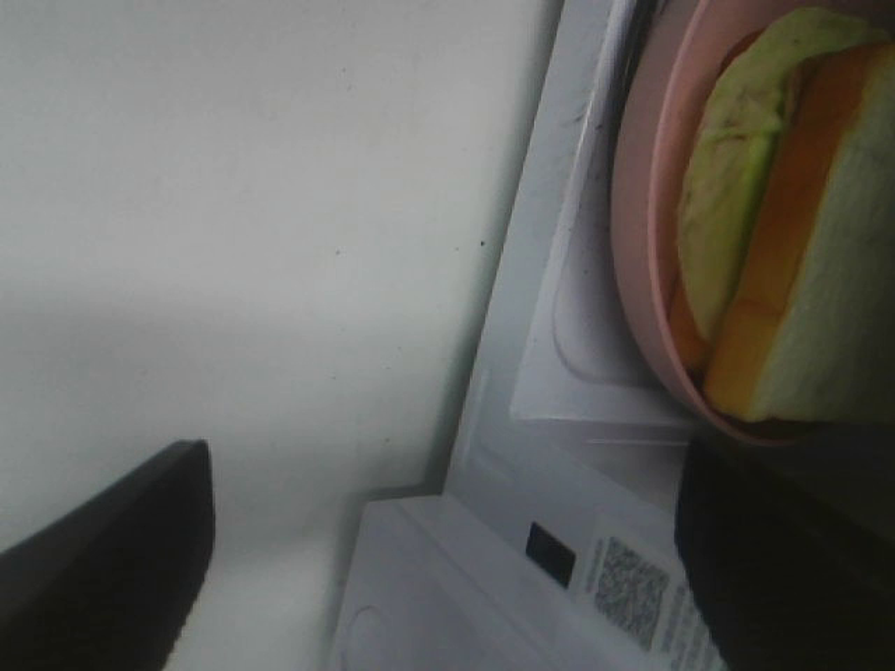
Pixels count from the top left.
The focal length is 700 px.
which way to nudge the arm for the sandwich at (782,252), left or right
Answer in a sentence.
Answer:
Compared with the jaws, the sandwich at (782,252) is off to the right.
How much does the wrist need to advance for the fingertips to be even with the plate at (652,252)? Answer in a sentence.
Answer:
In the pointing direction, the distance still to close between the jaws and the plate at (652,252) is 10.6cm.
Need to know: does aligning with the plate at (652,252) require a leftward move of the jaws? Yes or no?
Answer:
no
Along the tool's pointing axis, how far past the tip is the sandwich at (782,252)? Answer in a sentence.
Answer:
In the gripper's forward direction, the gap from the tips to the sandwich at (782,252) measures 12.4cm.
